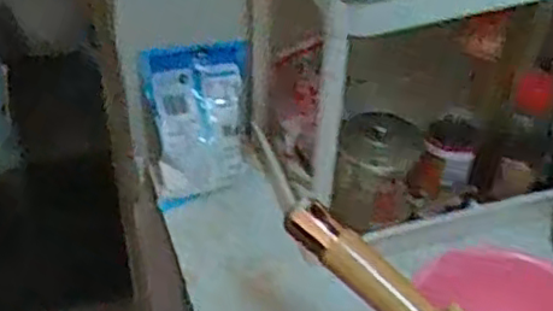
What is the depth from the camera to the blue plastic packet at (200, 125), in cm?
79.3
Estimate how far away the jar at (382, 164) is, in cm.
71.3
